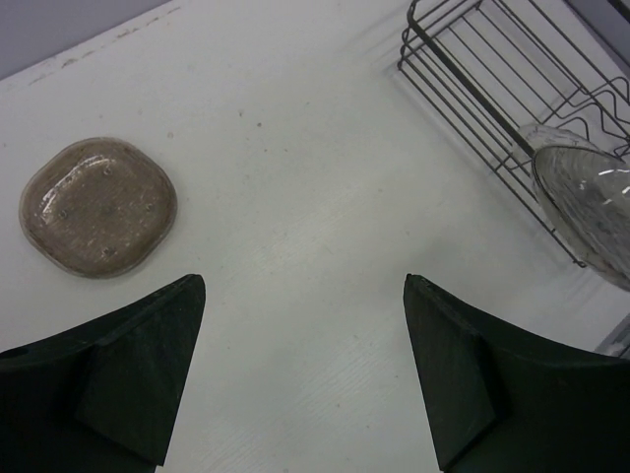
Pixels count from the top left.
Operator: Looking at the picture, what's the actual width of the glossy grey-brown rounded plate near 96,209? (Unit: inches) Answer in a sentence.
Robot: From the image, the width of the glossy grey-brown rounded plate near 96,209 is estimated at 5.5 inches.
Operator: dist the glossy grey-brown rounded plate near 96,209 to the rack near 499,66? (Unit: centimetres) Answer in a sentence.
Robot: The straight-line distance between the glossy grey-brown rounded plate near 96,209 and the rack near 499,66 is 56.5 centimetres.
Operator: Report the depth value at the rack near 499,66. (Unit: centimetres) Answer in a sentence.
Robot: Looking through the camera, the rack near 499,66 is about 55.2 centimetres away.
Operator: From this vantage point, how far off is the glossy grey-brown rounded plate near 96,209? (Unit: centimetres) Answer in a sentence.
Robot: Seen from the camera, the glossy grey-brown rounded plate near 96,209 lies at a depth of 41.3 centimetres.
